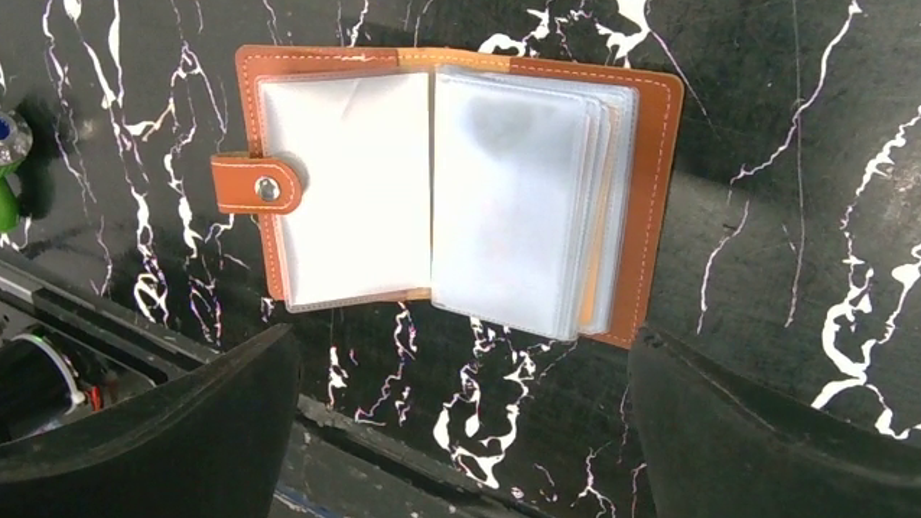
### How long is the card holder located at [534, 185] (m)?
0.164

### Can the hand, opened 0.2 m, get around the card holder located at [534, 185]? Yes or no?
Yes

